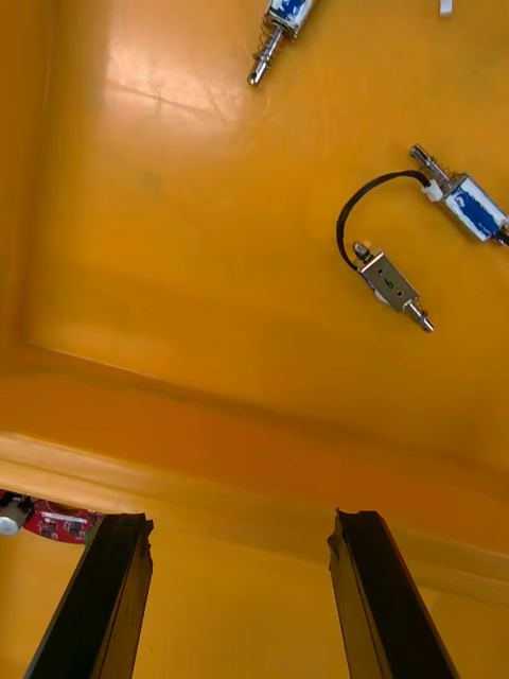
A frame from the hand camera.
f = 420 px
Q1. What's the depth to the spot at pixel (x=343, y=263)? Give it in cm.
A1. about 20.7cm

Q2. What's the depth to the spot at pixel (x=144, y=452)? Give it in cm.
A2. about 17.9cm

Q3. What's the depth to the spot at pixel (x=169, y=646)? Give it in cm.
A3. about 30.3cm

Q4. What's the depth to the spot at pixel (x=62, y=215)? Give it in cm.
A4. about 20.2cm

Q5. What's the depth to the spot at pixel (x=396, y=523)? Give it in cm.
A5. about 18.2cm

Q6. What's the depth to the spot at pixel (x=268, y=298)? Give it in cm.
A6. about 21.4cm

